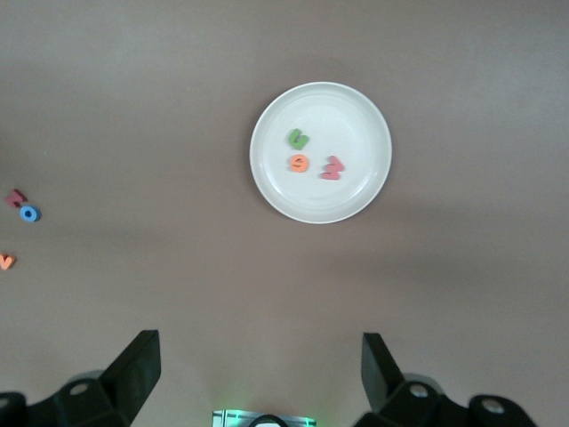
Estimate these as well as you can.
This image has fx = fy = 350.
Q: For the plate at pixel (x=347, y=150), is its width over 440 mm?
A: No
